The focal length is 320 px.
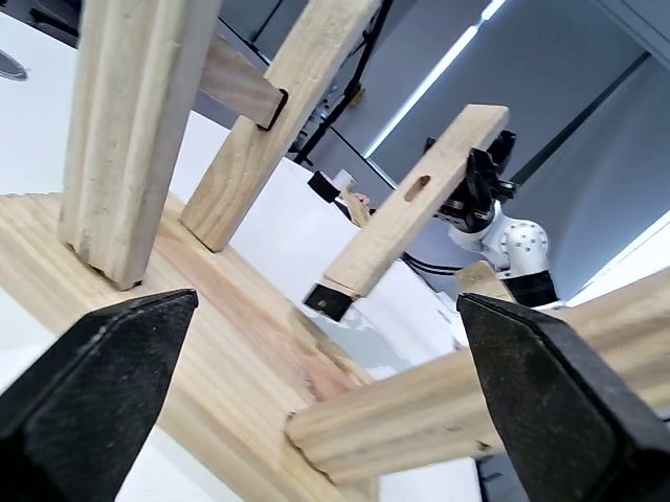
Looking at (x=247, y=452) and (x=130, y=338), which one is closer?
(x=130, y=338)

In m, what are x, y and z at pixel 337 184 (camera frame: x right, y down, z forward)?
(0.006, -0.291, 1.035)

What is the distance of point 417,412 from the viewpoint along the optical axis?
5.63 inches

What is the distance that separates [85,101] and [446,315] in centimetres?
86.0

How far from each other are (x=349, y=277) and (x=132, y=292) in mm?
154

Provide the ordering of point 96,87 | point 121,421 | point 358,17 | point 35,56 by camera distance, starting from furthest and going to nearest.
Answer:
point 35,56, point 358,17, point 96,87, point 121,421

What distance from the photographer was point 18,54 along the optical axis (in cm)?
29.8

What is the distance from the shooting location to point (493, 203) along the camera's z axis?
0.357m

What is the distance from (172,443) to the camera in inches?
5.71

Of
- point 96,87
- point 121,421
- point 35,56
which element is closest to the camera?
point 121,421

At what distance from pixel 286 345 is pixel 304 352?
19mm

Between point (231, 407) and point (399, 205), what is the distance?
0.711 ft

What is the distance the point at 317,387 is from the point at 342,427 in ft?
0.211

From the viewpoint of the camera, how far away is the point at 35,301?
146mm

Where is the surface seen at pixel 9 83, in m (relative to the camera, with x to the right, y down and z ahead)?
(-0.276, -0.162, 0.260)

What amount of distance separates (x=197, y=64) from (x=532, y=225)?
421 mm

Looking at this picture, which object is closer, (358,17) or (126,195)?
(126,195)

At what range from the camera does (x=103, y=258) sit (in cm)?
15.9

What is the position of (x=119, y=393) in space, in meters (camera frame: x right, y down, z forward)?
(-0.044, 0.024, 0.065)

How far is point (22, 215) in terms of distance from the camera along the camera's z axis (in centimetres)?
15.8

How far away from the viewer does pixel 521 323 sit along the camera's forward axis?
2.77 inches

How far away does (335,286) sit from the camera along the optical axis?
0.267 metres

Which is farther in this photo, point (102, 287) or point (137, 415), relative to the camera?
point (102, 287)
